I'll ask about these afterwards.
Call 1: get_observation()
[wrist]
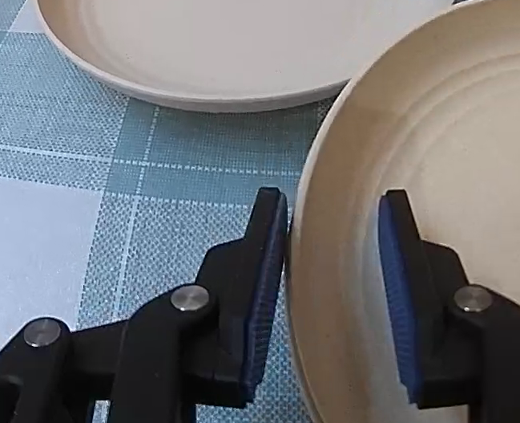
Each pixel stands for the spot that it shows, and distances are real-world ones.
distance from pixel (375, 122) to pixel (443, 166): 28 mm
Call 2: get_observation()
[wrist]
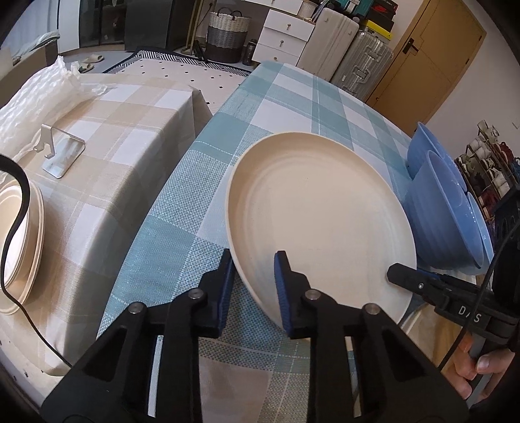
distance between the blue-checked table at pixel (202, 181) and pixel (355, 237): 156 mm
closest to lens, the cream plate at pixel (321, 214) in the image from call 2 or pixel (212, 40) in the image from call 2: the cream plate at pixel (321, 214) in the image from call 2
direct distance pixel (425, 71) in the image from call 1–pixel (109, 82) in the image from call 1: 118 mm
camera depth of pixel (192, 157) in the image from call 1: 200 mm
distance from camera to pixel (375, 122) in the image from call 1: 151 mm
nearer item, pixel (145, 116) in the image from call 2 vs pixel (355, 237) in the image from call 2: pixel (355, 237) in the image from call 2
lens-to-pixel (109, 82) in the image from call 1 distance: 179 mm
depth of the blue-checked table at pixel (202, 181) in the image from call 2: 180 mm
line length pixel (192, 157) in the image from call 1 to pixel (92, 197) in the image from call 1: 45 mm
